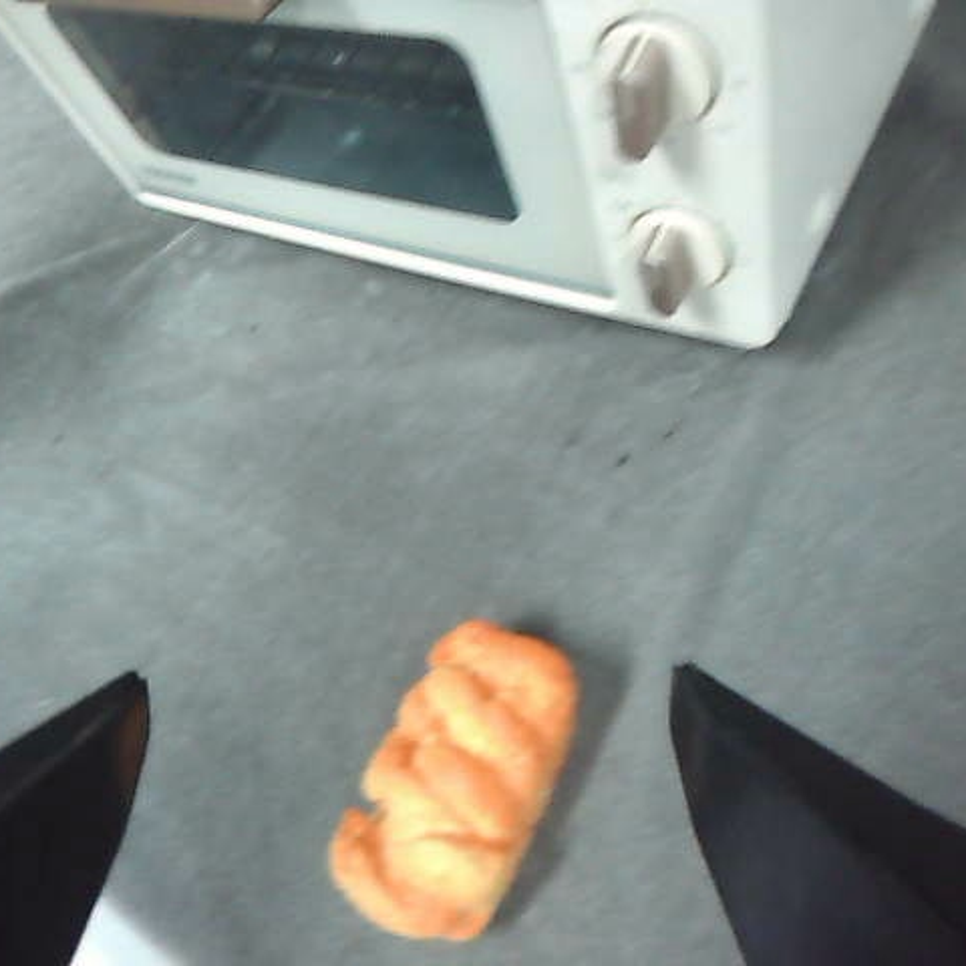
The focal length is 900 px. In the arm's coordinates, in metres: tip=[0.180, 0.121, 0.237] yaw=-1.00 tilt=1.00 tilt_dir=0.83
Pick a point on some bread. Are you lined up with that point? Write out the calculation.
Bread: at (461, 775)
Going straight down, the gripper lands at: (651, 923)
Gap right in the image ≈ -0.049 m
Gap up in the image ≈ 0.040 m
Image right, in the arm's axes = (cos(yaw), sin(yaw)) = (cos(-1.00), sin(-1.00)) = (0.540, -0.841)
Image up, in the arm's axes = (-sin(yaw), cos(yaw)) = (0.841, 0.540)
Move = gap right · image right + gap up · image up = -0.049 · (0.540, -0.841) + 0.040 · (0.841, 0.540) = (0.007, 0.063) m
Goal = tip + move = (0.180, 0.121) + (0.007, 0.063) = (0.187, 0.184) m
Length of the move = √(0.007² + 0.063²) = 0.063 m
Lined up (within 0.02 m)? 0.063 ≥ 0.02, so no
